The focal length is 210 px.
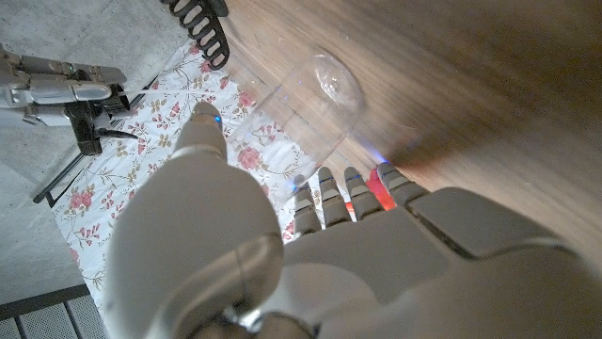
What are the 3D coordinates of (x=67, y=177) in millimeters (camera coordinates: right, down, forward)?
(-916, 9, 837)

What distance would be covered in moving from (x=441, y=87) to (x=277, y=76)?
0.220 meters

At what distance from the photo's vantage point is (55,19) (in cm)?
58.5

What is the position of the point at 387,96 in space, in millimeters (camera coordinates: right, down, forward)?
(55, -44, 127)

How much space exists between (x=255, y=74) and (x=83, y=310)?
1.781m

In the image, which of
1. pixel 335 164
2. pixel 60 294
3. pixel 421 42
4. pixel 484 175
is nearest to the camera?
pixel 421 42

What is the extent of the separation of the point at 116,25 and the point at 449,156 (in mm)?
976

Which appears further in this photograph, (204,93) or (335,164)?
(204,93)

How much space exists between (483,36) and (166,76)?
94.8cm

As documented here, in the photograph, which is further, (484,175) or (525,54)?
(484,175)

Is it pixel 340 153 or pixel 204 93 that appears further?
pixel 204 93

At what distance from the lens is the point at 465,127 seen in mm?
99

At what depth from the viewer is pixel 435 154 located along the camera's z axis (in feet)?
0.434

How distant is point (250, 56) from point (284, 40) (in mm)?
151

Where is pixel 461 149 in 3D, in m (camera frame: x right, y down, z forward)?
(0.087, -0.013, 0.111)

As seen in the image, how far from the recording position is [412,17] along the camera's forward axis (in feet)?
0.262

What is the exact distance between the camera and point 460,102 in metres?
0.090

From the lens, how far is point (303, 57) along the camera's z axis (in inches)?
7.04

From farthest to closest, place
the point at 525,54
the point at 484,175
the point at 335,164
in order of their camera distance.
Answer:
1. the point at 335,164
2. the point at 484,175
3. the point at 525,54

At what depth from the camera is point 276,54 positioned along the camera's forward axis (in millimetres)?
221

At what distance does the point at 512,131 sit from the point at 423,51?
0.147 ft

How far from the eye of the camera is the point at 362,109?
0.163 m

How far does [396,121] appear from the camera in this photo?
139 mm
